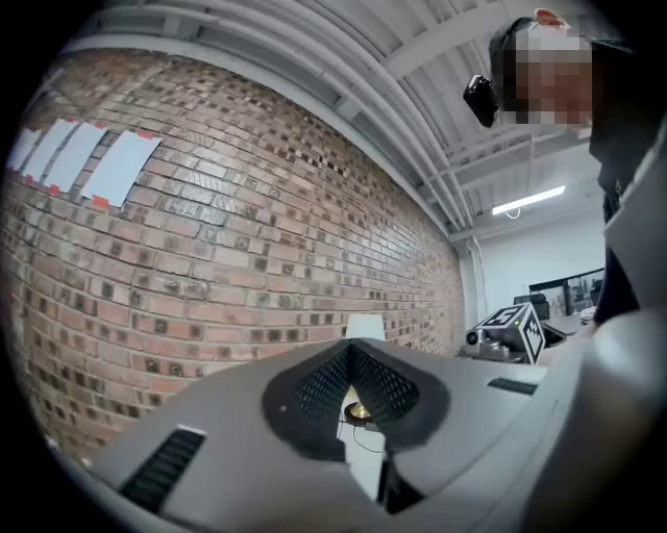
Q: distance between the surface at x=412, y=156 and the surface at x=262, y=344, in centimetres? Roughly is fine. It's about 180 centimetres.
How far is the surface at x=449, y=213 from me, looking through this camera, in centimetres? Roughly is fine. 210 centimetres.
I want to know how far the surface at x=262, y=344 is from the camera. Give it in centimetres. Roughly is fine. I'd estimate 46 centimetres.
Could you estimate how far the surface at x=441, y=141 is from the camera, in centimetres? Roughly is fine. Roughly 139 centimetres.
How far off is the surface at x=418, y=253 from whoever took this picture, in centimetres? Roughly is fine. It's 144 centimetres away.
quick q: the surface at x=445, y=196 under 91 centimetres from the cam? no
